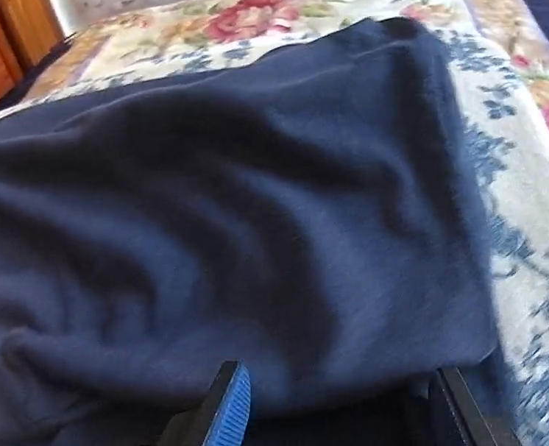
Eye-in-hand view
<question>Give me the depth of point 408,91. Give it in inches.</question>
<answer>Depth: 6.8 inches.</answer>
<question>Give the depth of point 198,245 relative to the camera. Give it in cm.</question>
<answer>Somewhere near 17.2 centimetres.</answer>
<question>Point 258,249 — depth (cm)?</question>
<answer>I'd estimate 16.1 centimetres.</answer>
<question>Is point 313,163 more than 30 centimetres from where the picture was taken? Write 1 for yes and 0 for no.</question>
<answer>0</answer>
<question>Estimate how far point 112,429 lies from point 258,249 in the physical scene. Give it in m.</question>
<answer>0.084 metres or so.</answer>
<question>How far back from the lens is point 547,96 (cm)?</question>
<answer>Roughly 65.0 centimetres.</answer>
